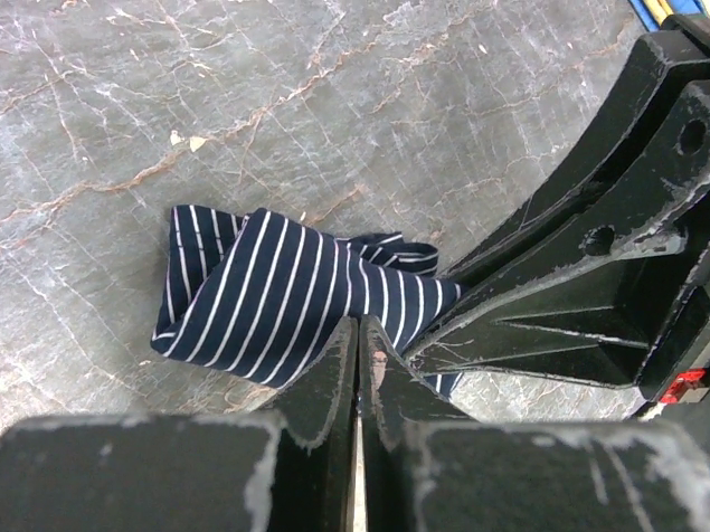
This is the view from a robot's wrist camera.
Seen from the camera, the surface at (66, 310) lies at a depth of 15.9 centimeters.
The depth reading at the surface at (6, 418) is 14.9 centimeters.
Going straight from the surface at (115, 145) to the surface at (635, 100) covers 16.5 centimeters.
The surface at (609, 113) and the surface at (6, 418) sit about 20.1 centimeters from each other.
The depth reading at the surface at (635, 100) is 12.5 centimeters.
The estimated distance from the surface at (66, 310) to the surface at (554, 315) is 15.9 centimeters.
